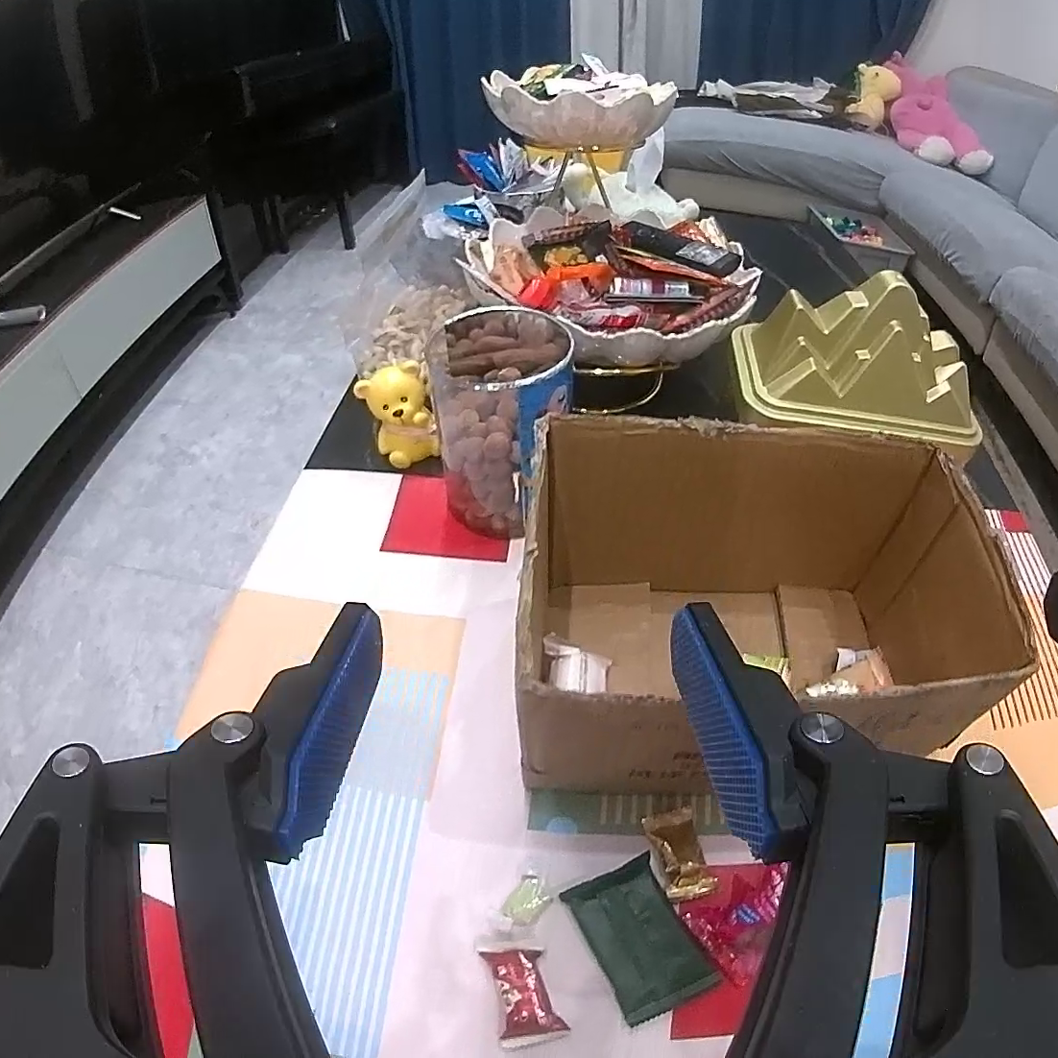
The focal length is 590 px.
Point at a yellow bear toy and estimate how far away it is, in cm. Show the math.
Position in the image: (396, 393)
Opposite edges: (382, 368), (421, 460)
Size in pixels = sqrt((421 - 382)^2 + (460 - 368)^2) = 100 px
Physical size ≈ 8.5 cm
Depth = focal length * physical size / size in pixels = 590 * 8.5 / 100 = 50.1 cm
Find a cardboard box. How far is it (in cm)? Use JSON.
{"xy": [818, 540], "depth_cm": 33.7}
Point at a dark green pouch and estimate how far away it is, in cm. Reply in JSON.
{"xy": [653, 964], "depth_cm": 21.1}
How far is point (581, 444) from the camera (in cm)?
30.1
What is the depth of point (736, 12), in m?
1.843
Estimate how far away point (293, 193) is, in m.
1.806
